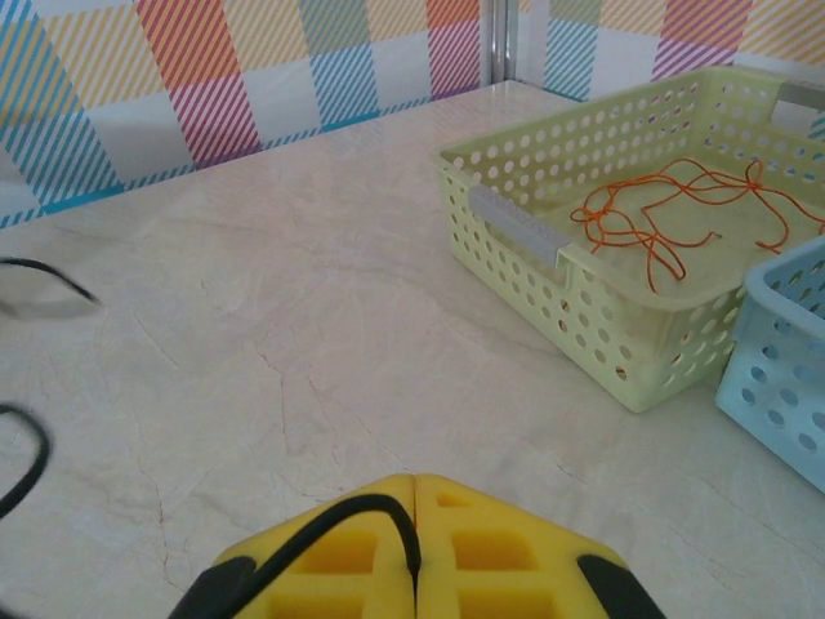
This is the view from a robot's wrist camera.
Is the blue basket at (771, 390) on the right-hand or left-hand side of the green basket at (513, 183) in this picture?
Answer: right
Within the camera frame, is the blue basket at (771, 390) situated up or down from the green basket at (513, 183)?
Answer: down
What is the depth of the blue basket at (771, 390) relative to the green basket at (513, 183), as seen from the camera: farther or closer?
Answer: closer
